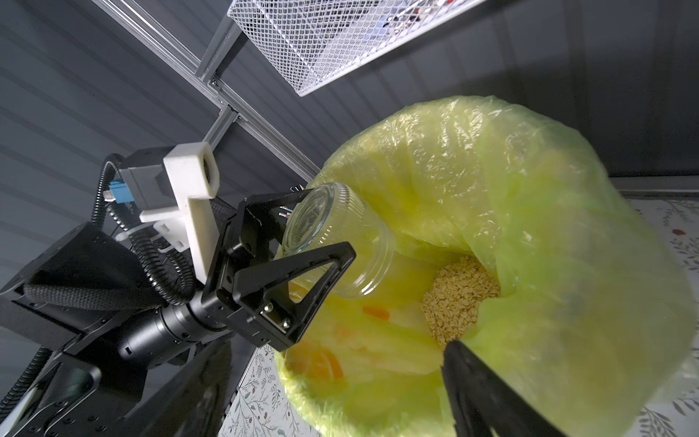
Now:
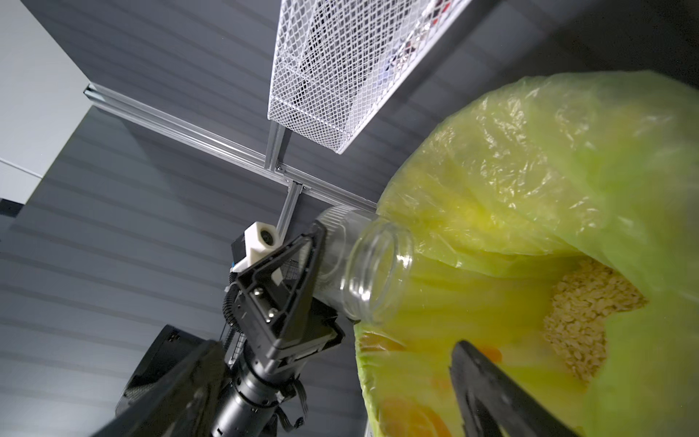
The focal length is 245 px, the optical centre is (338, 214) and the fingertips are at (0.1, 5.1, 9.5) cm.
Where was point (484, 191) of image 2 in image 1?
[422, 181]
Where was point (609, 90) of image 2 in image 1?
[551, 134]
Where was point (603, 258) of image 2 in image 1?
[482, 258]
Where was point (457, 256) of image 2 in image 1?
[380, 231]
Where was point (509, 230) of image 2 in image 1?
[425, 220]
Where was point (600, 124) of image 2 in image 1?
[535, 158]
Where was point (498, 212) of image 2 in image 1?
[425, 203]
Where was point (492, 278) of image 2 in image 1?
[400, 255]
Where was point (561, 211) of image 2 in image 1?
[471, 216]
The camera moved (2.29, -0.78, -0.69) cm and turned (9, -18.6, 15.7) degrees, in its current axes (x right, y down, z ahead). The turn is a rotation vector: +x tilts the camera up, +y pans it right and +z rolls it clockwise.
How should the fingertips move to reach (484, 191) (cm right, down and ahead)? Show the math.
Same point in image 1: (422, 181)
Lens distortion: small
Corrected for the turn = (422, 181) rotated by (-9, 18.6, -15.7) degrees = (513, 180)
Parallax in x = 513 - 484 = 29 px
Pixels from centre = 513 - 338 = 175 px
Depth = (focal length · move right - pixels from centre · move ahead) / parallax = (245 · 2.29 - 175 · (-0.69)) / 29 = (561.05 - (-120.75)) / 29 = 681.8 / 29 = 23.5 cm
Right of the camera = (x - centre x) · depth / focal length = (484 - 338) · 23.5 / 245 = 14.0 cm
Down from the camera = (y - centre y) · depth / focal length = (191 - 214) · 23.5 / 245 = -2.2 cm
Offset = (right, down, depth) - fingertips = (14.0, -2.2, 23.5) - (0.1, 5.1, 9.5) = (13.9, -7.3, 14.0) cm
Would closing now pinch that exact spot? no
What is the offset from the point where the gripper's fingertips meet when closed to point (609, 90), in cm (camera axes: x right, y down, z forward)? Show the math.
Same point in image 1: (551, 134)
Lens distortion: small
Corrected for the turn = (551, 134) rotated by (-9, 18.6, -15.7) degrees = (683, 65)
Parallax in x = 683 - 609 = 74 px
Pixels from centre = 683 - 338 = 345 px
Depth = (focal length · move right - pixels from centre · move ahead) / parallax = (245 · 2.29 - 345 · (-0.69)) / 74 = (561.05 - (-238.05)) / 74 = 799.1 / 74 = 10.8 cm
Right of the camera ≈ 12.0 cm
Down from the camera ≈ -5.1 cm
Offset = (right, down, depth) - fingertips = (12.0, -5.1, 10.8) - (0.1, 5.1, 9.5) = (11.9, -10.2, 1.3) cm
Would closing now pinch that exact spot? no
